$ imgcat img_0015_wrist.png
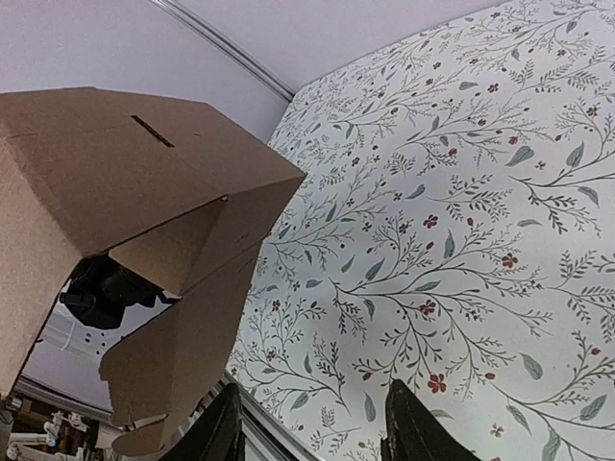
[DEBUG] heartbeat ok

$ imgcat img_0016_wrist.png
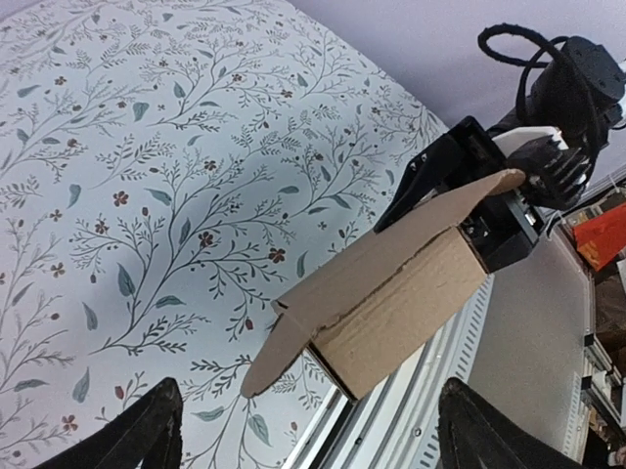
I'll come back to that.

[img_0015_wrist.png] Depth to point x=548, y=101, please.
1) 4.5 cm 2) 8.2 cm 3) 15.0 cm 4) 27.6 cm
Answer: 4
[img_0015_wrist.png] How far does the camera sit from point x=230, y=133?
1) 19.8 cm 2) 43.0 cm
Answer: 1
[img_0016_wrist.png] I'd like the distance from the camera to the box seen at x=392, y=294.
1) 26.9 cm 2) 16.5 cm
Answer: 2
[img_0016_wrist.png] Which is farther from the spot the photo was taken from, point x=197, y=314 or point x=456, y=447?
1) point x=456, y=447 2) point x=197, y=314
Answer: 2
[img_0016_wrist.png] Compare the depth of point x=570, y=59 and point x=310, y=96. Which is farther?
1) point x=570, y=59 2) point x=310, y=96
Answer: 2
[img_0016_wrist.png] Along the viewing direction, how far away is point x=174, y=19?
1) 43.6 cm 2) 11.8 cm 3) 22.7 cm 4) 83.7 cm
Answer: 1
